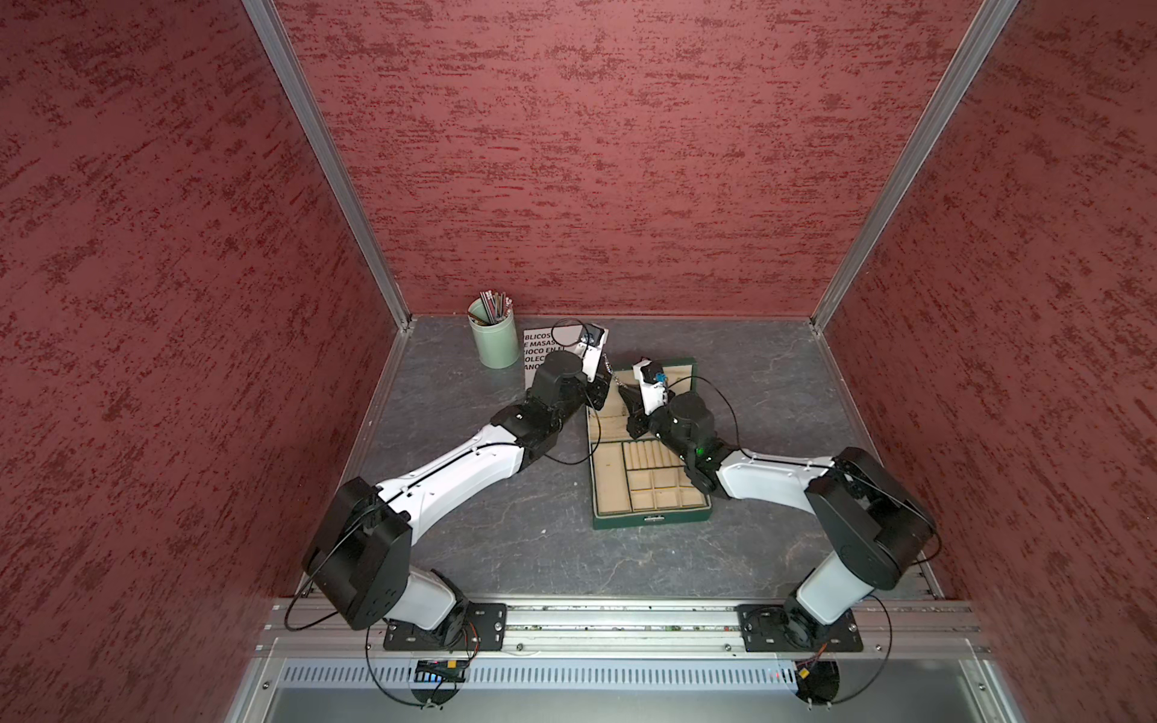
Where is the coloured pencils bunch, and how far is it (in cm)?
(495, 306), 106.3 cm
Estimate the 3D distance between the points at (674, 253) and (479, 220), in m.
0.484
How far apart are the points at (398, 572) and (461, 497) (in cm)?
10.0
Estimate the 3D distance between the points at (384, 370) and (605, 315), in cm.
62.8
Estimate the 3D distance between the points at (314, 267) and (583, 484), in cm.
70.5
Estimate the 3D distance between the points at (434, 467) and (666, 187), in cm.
76.0
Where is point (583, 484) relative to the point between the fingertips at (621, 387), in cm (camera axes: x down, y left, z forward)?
20.8, 7.7, 4.8
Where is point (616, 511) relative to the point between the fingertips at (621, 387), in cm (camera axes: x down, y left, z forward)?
23.4, 1.2, -4.2
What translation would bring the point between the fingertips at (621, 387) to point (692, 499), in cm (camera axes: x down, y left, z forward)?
21.7, -13.7, -2.5
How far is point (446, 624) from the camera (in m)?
0.652
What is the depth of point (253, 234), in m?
0.722
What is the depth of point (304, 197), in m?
0.850
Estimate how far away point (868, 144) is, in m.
0.896
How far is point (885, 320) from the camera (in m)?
1.003
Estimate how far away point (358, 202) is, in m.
0.988
